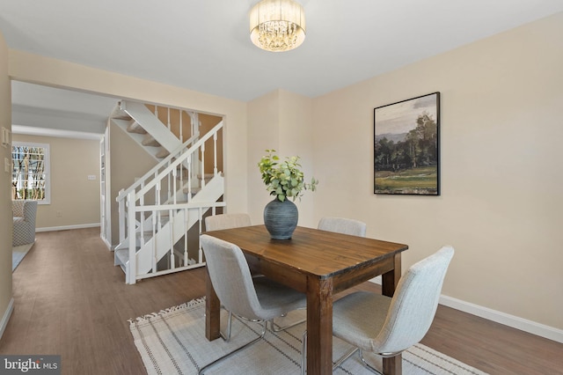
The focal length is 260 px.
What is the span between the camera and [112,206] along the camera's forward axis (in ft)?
15.2

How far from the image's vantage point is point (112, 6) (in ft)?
5.52

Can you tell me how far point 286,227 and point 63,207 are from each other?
23.5 feet

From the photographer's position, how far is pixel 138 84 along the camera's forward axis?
282 cm

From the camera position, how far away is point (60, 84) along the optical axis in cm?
241

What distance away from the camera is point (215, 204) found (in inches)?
139

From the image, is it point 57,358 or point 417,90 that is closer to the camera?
point 57,358

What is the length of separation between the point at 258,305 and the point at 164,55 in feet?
7.33

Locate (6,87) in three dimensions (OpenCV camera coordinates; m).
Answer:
(-2.20, -0.80, 2.08)

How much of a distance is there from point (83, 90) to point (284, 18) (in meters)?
2.22

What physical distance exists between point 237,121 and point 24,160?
19.2ft

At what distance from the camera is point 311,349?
1.11 m

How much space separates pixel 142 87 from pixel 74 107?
2.21 meters

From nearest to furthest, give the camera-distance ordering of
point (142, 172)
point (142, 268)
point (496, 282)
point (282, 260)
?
point (282, 260) < point (496, 282) < point (142, 268) < point (142, 172)

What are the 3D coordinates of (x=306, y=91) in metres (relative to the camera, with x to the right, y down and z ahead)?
(0.32, -1.22, 3.30)

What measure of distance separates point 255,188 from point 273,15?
2.31 meters

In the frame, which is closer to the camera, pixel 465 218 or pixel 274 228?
pixel 274 228

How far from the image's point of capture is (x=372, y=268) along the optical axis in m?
1.34

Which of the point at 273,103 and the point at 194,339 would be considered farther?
the point at 273,103

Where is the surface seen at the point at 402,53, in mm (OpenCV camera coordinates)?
(1082, -1200, 2332)

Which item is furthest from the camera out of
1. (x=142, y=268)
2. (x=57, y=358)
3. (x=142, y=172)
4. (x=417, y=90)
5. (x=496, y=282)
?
(x=142, y=172)

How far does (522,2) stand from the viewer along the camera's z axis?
66.3 inches

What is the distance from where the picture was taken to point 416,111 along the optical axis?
2484 millimetres
